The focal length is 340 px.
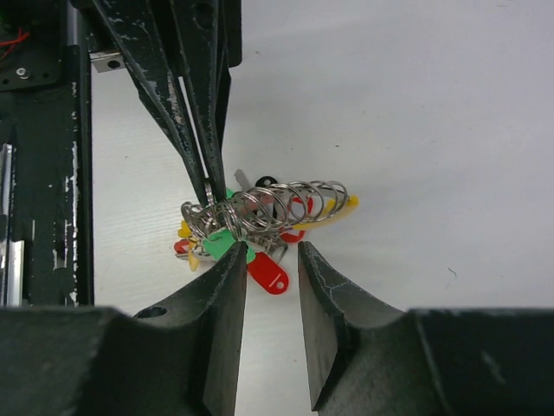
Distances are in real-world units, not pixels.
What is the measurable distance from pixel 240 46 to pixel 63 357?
0.180 metres

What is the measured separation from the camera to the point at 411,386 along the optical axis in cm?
3.5

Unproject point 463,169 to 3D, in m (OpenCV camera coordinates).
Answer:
(0.172, -0.037, 0.310)

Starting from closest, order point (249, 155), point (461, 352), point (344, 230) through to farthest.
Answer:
point (461, 352) → point (344, 230) → point (249, 155)

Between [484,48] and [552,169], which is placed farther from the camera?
[484,48]

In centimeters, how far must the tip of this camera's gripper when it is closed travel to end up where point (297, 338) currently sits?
15.3

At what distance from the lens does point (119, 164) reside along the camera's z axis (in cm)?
31.9

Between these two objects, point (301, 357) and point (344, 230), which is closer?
point (301, 357)

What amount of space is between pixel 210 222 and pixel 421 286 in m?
0.198

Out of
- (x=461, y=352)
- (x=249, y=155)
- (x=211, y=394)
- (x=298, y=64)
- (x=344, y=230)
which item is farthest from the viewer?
(x=298, y=64)

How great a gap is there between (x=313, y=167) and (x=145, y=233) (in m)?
0.163

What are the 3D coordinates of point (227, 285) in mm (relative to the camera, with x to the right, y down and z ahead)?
(-14, 21, 93)

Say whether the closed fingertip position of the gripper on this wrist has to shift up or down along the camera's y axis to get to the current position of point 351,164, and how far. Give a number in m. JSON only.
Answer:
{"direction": "up", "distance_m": 0.058}

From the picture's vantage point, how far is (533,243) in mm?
290

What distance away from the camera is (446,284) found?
28.2 cm

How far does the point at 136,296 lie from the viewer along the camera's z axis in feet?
0.935

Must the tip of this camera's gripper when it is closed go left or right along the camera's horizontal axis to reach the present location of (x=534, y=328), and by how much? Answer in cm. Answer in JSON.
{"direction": "right", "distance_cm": 2.7}

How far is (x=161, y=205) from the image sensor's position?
1.007 ft

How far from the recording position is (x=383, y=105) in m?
0.330

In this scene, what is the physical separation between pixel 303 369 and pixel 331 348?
0.757 feet

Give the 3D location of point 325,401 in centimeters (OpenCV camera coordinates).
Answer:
(1.1, 4.6, 8.0)

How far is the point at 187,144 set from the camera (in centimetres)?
14.6

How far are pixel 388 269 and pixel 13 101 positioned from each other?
395mm

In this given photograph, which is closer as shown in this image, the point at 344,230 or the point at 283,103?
the point at 344,230

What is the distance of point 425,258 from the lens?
0.289 metres

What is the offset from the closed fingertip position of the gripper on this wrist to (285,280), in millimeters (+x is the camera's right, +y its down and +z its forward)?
(9, 42, 131)

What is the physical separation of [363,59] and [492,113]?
137mm
